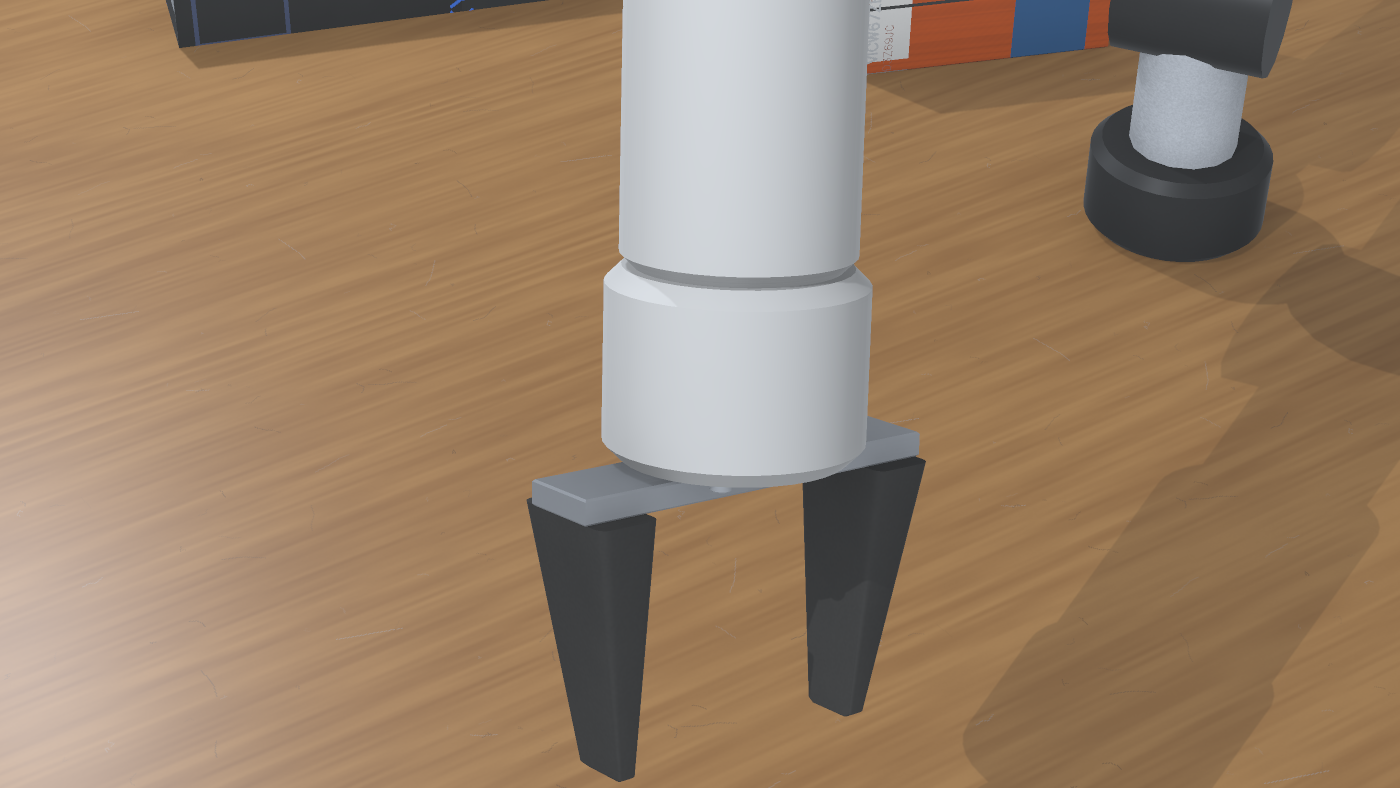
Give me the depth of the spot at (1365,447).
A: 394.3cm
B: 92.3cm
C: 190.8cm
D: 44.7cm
B
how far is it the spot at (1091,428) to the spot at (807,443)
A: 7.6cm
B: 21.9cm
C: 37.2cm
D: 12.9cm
C
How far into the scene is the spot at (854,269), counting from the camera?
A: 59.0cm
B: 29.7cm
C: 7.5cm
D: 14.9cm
A
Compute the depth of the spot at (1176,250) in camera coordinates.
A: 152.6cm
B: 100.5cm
B
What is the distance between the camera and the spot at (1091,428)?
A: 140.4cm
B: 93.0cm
B
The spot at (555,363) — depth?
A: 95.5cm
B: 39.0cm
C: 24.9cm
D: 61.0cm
A
